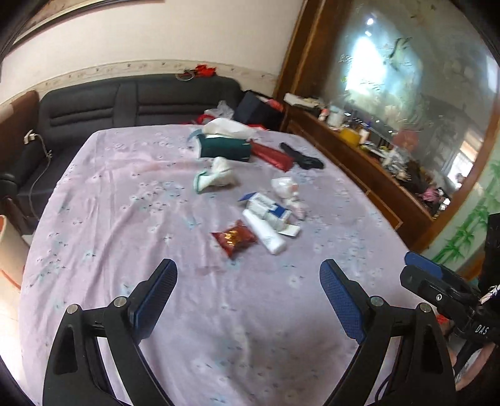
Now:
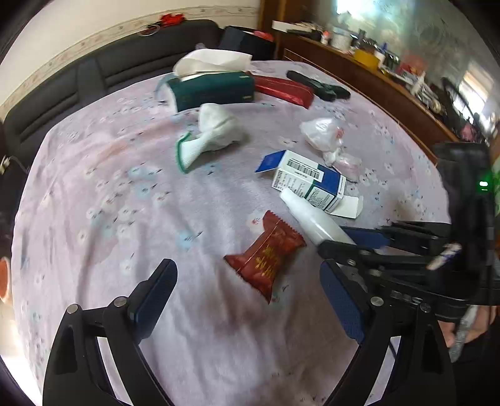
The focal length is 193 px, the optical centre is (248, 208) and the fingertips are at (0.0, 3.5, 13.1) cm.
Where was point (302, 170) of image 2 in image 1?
[262, 203]
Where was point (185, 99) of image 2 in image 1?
[206, 150]
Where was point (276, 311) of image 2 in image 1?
[232, 269]
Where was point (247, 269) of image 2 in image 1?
[221, 239]
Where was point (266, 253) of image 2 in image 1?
[232, 232]
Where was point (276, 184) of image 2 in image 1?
[246, 208]
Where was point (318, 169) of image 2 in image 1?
[273, 204]
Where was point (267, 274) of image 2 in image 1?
[231, 242]
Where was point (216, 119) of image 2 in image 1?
[222, 167]
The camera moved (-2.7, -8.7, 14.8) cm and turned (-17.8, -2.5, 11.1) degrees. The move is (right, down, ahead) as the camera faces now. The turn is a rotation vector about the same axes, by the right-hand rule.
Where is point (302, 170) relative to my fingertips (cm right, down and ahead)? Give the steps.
Same point in image 1: (262, 203)
Lens distortion: small
Corrected for the turn = (262, 203) rotated by (17.8, 2.5, -11.1) degrees = (264, 137)
Parallax in x = 264 - 302 = -38 px
Pixels from centre = 264 - 248 = 16 px
Depth = (focal length * move right - pixels from centre * move ahead) / parallax = (193 * (-2.7) - 16 * 14.8) / (-38) = (-521.1 - 236.8) / (-38) = -757.9 / (-38) = 19.9 cm
Right of the camera ≈ 5.7 cm
Down from the camera ≈ -4.1 cm
Offset = (right, down, depth) - fingertips = (5.7, -4.1, 19.9) - (0.0, 3.5, 13.1) = (5.7, -7.6, 6.8) cm
Would the fingertips close on that exact spot? no
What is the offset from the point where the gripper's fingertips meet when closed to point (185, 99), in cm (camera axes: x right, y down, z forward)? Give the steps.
Same point in image 1: (206, 150)
Lens distortion: too large to triangulate
Depth ≈ 25.6 cm
Right of the camera ≈ -9.9 cm
Down from the camera ≈ -17.0 cm
Offset = (right, down, depth) - fingertips = (-9.9, -17.0, 25.6) - (0.0, 3.5, 13.1) = (-9.9, -20.5, 12.5) cm
Would the fingertips close on that exact spot? no
